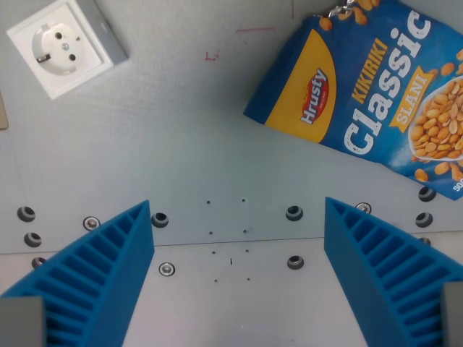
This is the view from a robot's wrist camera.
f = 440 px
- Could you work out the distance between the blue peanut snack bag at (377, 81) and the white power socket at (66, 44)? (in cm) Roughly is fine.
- About 26 centimeters
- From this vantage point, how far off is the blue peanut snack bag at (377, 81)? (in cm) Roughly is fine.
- About 37 centimeters
